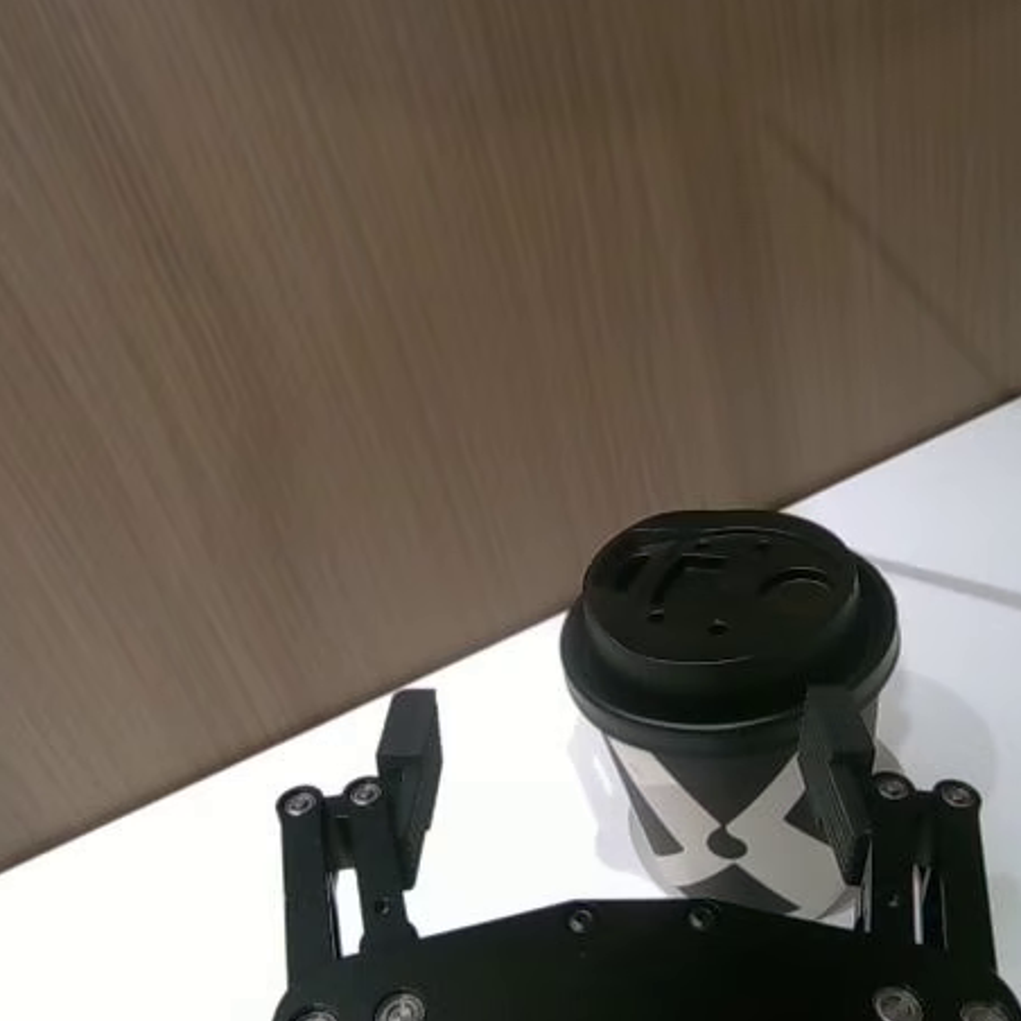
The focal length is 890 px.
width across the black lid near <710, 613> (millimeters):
81
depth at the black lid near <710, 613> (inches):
8.4
